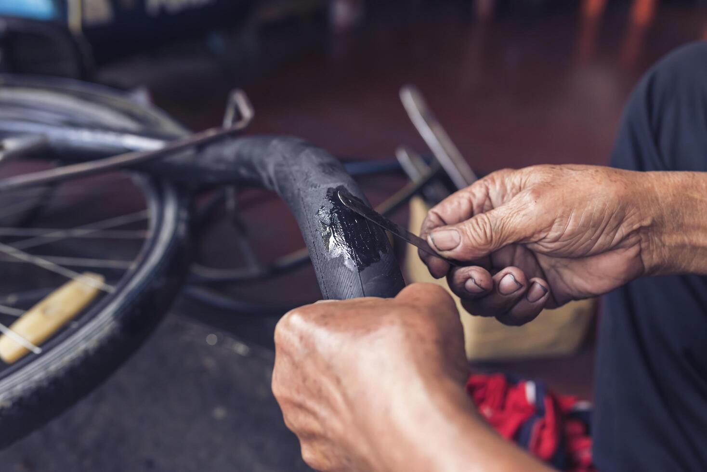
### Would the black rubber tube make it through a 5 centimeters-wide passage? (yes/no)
yes

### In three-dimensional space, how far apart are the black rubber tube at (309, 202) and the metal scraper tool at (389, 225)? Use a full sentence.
The vector from the black rubber tube at (309, 202) to the metal scraper tool at (389, 225) has a length of 4.7 centimeters.

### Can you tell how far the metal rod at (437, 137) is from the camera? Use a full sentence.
The camera sees the metal rod at (437, 137) at a depth of 72.0 centimeters.

